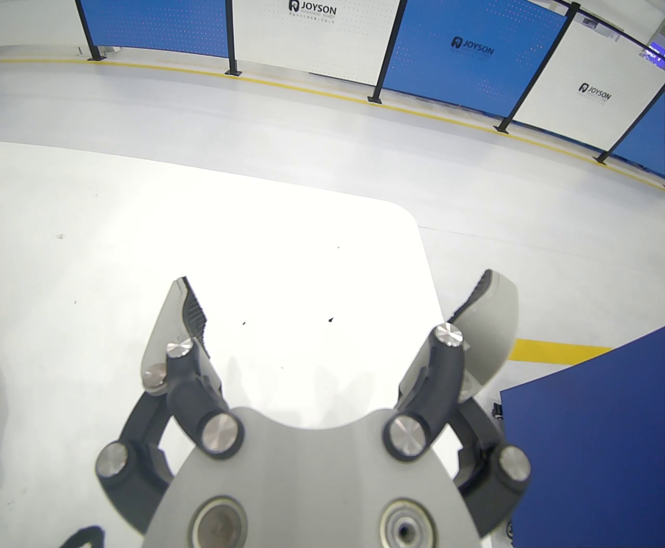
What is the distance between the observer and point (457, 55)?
2.135 metres

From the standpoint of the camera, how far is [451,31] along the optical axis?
2.001 metres

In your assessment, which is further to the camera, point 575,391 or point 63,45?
point 63,45

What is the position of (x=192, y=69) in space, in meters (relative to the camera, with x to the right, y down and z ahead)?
(-1.213, -1.896, 2.284)

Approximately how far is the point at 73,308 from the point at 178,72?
2.889 metres

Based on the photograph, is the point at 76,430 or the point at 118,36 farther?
the point at 118,36

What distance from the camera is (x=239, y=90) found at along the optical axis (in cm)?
210.4

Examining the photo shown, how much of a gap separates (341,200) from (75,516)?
17.17 inches

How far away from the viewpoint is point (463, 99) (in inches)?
95.19

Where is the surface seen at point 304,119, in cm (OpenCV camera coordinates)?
(-12.5, -116.4, 193.1)

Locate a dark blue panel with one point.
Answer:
(587, 430)

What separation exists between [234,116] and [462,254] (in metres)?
1.812

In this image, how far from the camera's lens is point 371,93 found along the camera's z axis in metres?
2.469

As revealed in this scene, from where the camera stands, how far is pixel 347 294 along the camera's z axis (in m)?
0.301

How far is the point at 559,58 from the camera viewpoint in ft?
6.716

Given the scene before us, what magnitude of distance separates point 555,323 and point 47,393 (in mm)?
1715

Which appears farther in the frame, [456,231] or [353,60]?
[353,60]

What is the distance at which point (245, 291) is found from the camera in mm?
284
